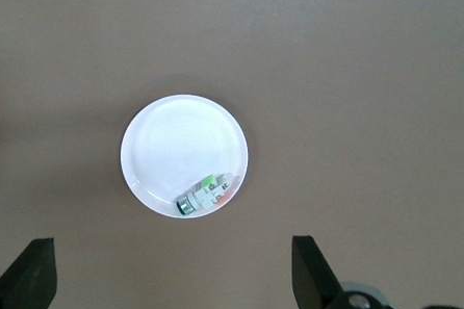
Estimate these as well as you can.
the white plate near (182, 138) approach depth from the gripper tips (centimetres) = 42.7
